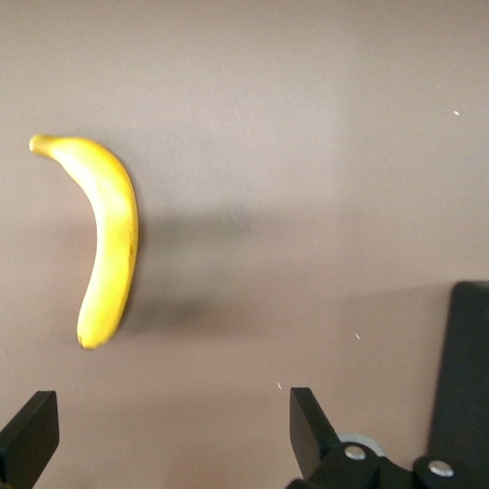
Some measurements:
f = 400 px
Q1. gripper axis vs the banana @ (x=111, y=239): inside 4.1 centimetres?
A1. No.

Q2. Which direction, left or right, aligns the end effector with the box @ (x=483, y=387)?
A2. Right.

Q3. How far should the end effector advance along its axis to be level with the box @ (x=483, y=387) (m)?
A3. 0.157 metres.

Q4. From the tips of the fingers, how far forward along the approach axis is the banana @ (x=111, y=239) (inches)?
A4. 6.4 inches.

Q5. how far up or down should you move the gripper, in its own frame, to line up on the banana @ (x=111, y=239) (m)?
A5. Up: 0.056 metres.

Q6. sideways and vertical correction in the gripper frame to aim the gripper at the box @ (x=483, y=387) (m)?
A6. Right: 0.246 metres / down: 0.067 metres.

